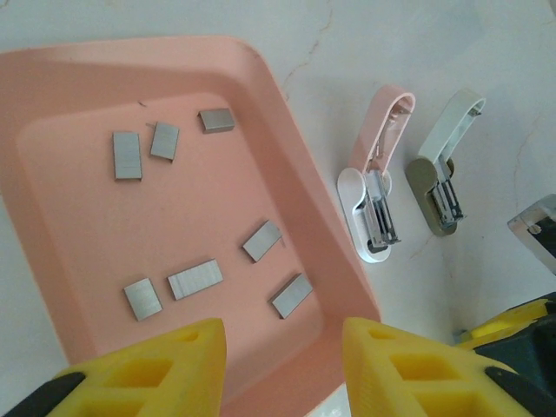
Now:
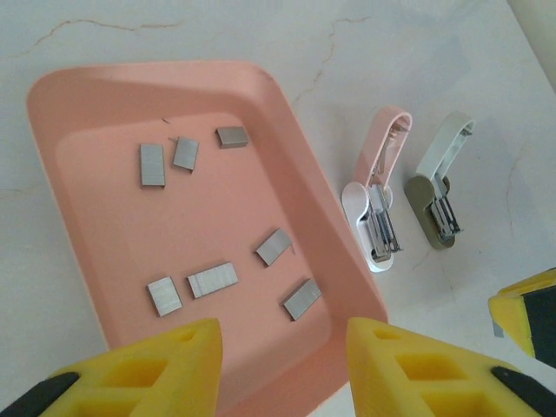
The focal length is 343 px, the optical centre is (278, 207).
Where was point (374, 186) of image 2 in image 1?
[372, 172]
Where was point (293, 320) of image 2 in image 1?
[282, 318]
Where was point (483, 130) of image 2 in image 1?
[493, 105]
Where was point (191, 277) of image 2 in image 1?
[172, 277]
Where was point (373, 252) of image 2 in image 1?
[369, 242]
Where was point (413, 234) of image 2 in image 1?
[414, 221]
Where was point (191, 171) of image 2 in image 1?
[171, 161]
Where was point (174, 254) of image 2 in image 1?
[153, 252]
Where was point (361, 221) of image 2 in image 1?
[358, 209]
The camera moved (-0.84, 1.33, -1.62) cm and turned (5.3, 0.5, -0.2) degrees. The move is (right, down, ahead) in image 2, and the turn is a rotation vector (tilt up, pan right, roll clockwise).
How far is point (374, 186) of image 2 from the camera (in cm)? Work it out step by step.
In image 1: (372, 172)
Lens distortion: small
Without the rotation = (372, 172) rotated by (-5.3, -0.5, 0.2) degrees = (368, 204)
Parallax in y = 204 − 186 = 18 px
Pixels from centre = 204 − 207 = -3 px
Depth = (focal length × move down − pixels from centre × move ahead) / parallax = (343 × 1.33 − (-3) × (-1.62)) / 18 = (456.19 − 4.86) / 18 = 451.33 / 18 = 25.1 cm
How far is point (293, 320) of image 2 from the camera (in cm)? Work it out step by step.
In image 1: (282, 318)
Lens distortion: small
Without the rotation = (282, 318) rotated by (-5.3, -0.5, 0.2) degrees = (279, 354)
Parallax in y = 354 − 320 = 34 px
Pixels from centre = 354 − 207 = 147 px
Depth = (focal length × move down − pixels from centre × move ahead) / parallax = (343 × 1.33 − 147 × (-1.62)) / 34 = (456.19 − (-238.14)) / 34 = 694.33 / 34 = 20.4 cm
